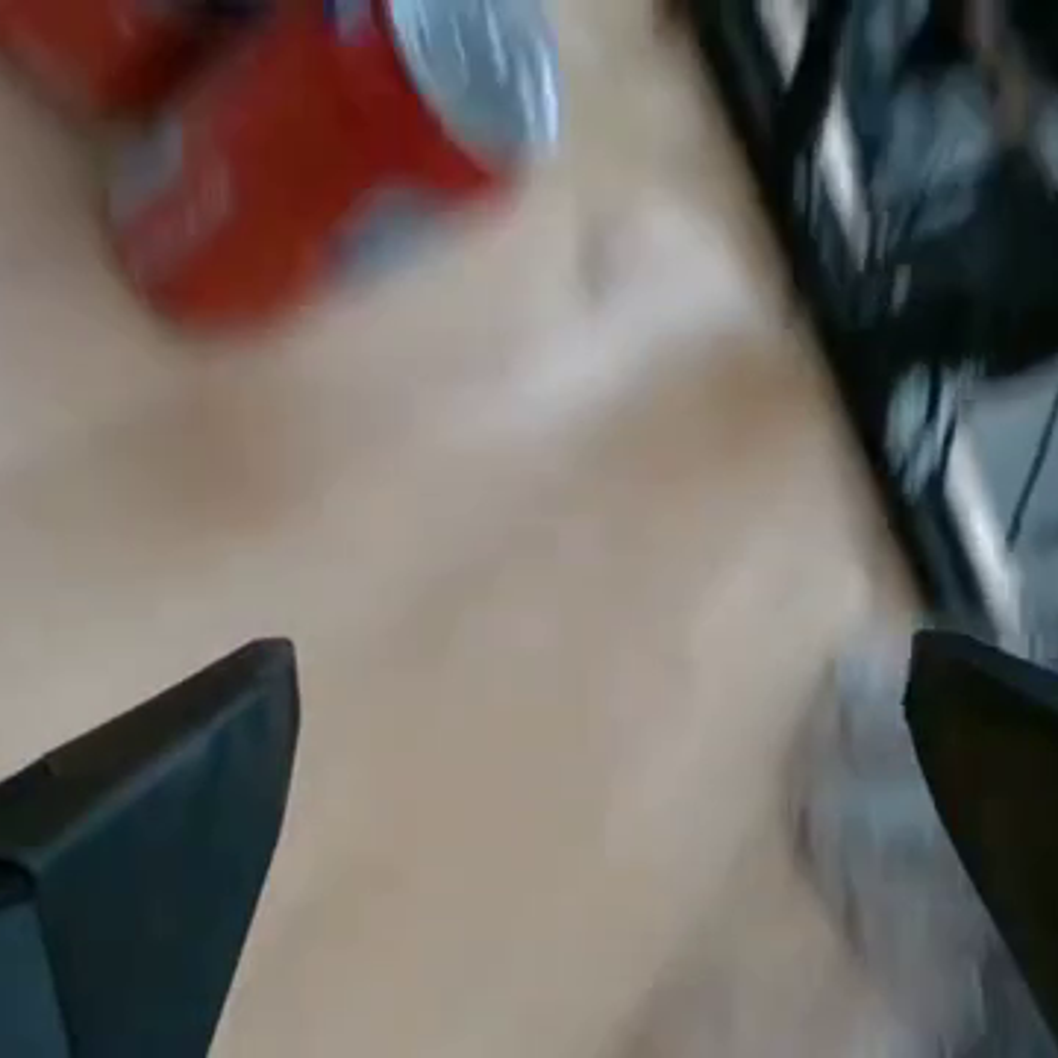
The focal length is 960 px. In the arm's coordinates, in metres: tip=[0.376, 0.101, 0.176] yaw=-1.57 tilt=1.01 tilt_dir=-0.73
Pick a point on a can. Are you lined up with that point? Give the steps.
Can: pixel (365, 121)
Spot straight below the gripper: (7, 770)
Offset right in the picture ≈ 0.009 m
Offset up in the picture ≈ 0.123 m
Picture right, in the arm's axes = (cos(yaw), sin(yaw)) = (cos(-1.57), sin(-1.57)) = (0.001, -1.000)
Picture up, in the arm's axes = (-sin(yaw), cos(yaw)) = (1.000, 0.001)
Move = offset right × picture right + offset up × picture up = 0.009 × (0.001, -1.000) + 0.123 × (1.000, 0.001) = (0.123, -0.009) m
Target = tip + move = (0.376, 0.101) + (0.123, -0.009) = (0.499, 0.092) m
Length of the move = √(0.123² + (-0.009)²) = 0.123 m
Lined up (within 0.02 m)? 0.123 ≥ 0.02, so no
